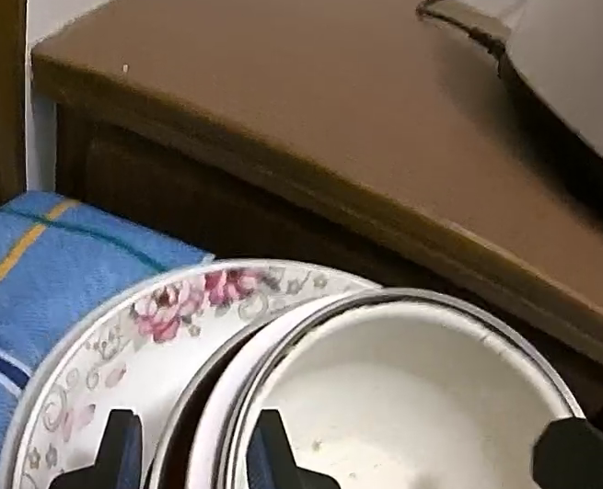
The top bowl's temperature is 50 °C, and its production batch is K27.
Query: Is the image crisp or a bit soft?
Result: A bit soft and grainy
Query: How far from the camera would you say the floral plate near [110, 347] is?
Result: about 16.4 cm
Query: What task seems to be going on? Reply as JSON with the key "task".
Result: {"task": "handling stacked dishes"}
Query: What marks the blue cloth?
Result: It has yellow, green and dark stripes.
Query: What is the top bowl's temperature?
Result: 50 °C
